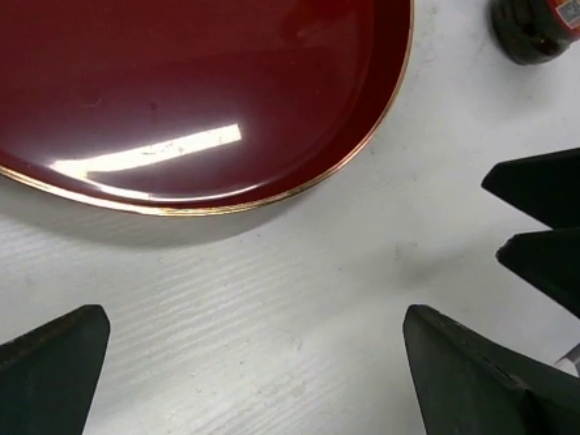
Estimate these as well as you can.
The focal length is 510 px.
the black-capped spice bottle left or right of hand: Right
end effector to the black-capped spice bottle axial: 25.6 centimeters
